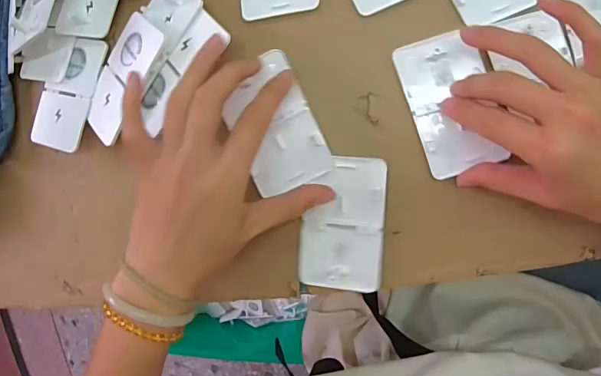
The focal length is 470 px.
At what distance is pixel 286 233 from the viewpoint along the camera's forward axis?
1.027 ft

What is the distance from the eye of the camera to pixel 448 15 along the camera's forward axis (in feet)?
0.899

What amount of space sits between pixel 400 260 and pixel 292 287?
2.95 inches

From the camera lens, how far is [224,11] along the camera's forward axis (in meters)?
0.303

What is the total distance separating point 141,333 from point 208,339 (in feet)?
2.735

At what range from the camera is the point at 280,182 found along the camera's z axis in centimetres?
30.8

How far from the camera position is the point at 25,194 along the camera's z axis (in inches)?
14.21

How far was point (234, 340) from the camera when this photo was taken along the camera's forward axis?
3.466ft

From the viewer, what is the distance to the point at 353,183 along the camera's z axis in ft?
0.971

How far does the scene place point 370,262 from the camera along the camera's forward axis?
0.299 meters

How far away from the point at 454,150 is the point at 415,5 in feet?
0.318

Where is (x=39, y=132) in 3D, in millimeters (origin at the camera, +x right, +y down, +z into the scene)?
(-206, -44, 327)

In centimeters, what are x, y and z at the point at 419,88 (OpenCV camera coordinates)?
(7.3, -6.2, 28.2)

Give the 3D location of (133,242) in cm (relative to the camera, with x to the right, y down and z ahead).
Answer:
(-10.3, 3.2, 27.6)

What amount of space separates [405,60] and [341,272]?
143 mm

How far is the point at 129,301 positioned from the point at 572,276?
40.5cm

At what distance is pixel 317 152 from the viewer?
0.986ft
